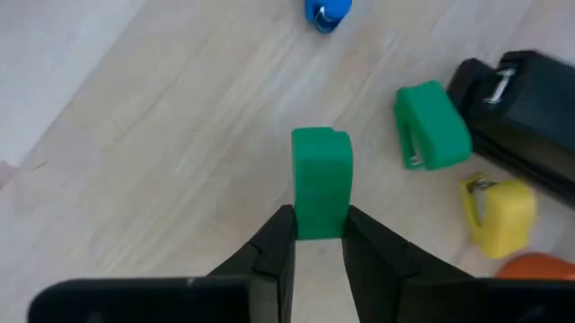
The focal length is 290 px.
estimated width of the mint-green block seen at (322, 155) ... 1.8cm
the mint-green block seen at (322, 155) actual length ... 3.8cm
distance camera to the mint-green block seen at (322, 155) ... 8.8cm
